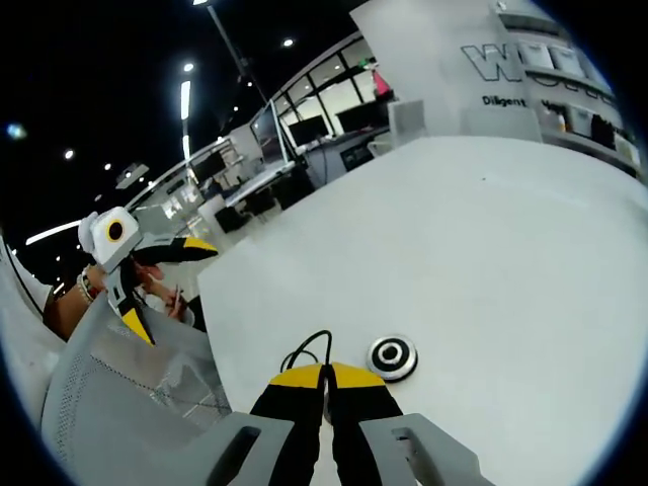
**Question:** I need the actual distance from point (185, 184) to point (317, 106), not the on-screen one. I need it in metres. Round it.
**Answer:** 3.6

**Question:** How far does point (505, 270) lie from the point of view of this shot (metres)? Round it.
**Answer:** 0.2

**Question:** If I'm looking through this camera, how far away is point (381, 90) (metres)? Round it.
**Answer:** 1.8

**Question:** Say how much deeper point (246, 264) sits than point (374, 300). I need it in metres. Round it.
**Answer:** 0.2

